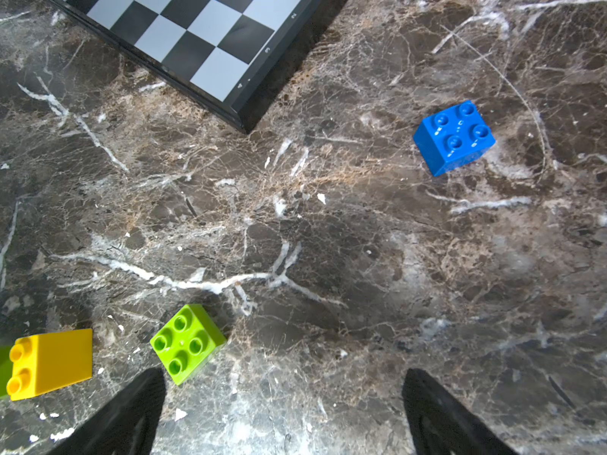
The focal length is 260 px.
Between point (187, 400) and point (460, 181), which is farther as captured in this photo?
point (460, 181)

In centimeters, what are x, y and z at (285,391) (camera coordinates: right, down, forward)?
(-1.2, 9.6, 15.8)

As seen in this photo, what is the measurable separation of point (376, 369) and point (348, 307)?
0.037 m

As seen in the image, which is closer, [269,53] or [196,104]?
[269,53]

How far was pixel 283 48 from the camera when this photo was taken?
0.186 meters

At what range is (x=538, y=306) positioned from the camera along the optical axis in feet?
0.532

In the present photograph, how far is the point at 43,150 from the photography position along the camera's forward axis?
0.214 metres

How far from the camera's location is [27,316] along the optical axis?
0.179 metres

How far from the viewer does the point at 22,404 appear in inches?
6.45

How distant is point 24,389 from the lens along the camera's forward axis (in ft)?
0.423

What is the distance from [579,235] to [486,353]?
0.089 meters

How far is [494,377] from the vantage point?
0.507 ft

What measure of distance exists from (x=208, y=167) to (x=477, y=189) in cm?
19.2

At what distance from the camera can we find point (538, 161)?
0.602 feet

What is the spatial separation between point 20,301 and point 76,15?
0.234m

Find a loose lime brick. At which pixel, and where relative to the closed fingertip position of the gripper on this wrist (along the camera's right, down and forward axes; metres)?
(187, 342), offset (-0.063, 0.013, 0.054)

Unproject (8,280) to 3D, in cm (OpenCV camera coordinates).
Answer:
(-24.1, 4.0, 18.7)
